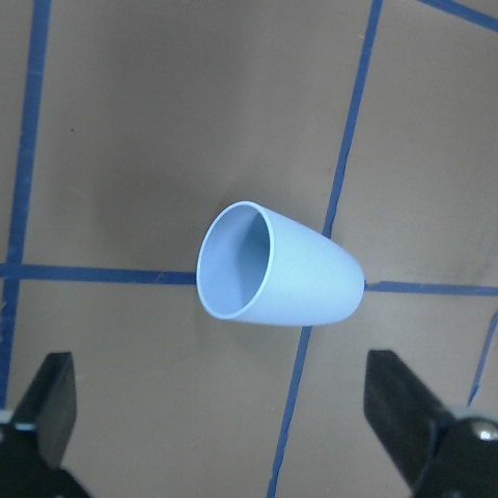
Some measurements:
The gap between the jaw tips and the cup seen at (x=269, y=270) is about 0.14 m.
